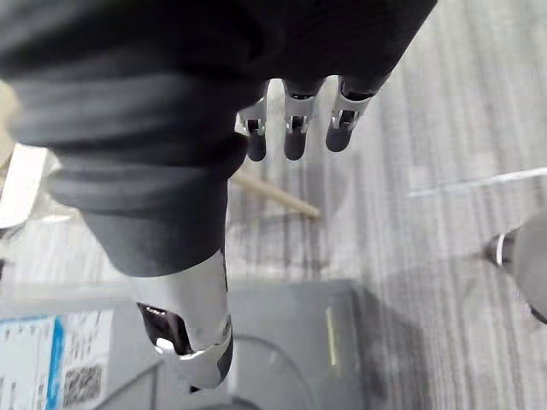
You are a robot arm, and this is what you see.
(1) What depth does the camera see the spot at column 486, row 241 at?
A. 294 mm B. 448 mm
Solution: B
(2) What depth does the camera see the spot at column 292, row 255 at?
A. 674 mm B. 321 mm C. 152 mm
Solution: A
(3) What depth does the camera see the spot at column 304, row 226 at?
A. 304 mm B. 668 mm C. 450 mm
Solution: B
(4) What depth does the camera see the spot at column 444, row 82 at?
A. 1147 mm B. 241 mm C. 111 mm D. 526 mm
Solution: D
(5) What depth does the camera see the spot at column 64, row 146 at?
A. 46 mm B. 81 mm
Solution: A
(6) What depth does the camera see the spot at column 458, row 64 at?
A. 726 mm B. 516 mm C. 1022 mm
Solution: B
